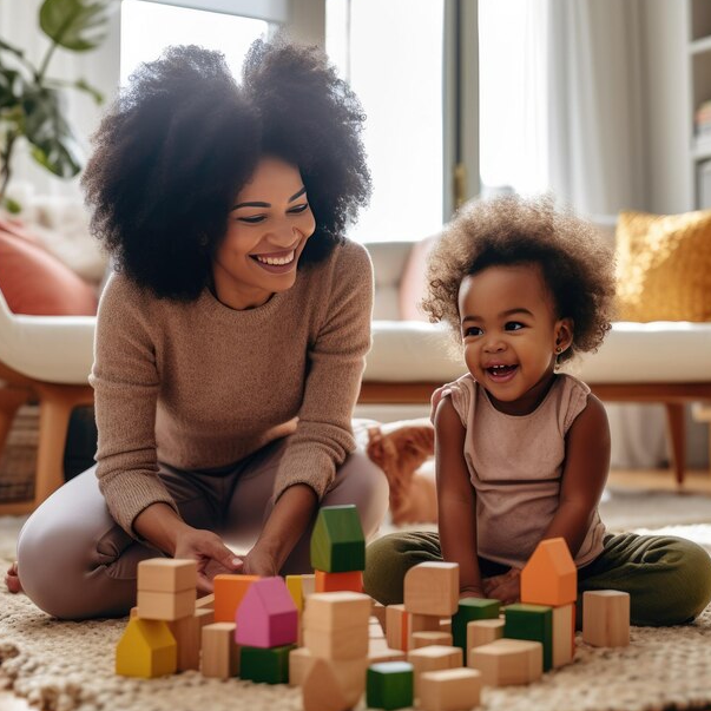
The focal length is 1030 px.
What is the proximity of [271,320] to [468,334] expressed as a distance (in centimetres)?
29

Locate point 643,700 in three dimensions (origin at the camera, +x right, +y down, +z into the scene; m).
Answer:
(0.24, 0.29, 0.87)

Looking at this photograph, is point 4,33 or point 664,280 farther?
point 4,33

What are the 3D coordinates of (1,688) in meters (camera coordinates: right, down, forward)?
(-0.34, 0.32, 1.00)

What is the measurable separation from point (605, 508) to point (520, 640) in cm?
170

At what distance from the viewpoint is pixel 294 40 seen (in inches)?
56.1

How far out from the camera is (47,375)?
85.9 inches

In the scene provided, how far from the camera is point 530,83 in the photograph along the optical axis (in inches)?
158

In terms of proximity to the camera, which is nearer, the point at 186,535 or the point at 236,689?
the point at 236,689

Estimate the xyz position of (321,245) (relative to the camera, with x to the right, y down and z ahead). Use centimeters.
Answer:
(-5, -15, 142)

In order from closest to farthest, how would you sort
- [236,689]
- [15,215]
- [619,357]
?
[236,689] → [619,357] → [15,215]

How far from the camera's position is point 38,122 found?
2.99m

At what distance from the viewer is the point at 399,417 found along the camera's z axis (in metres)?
3.69

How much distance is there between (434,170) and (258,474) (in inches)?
107

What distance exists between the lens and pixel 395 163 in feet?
13.0

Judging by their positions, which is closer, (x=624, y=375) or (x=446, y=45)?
(x=624, y=375)

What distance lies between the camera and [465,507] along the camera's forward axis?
1.26 metres

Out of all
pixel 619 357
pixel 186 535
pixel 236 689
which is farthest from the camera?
pixel 619 357

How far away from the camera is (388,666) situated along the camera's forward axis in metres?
0.85

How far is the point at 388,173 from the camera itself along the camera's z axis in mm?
3956

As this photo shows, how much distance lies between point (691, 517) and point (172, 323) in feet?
4.80

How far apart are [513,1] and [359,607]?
3.65 m

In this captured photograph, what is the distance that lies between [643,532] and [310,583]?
1191 mm
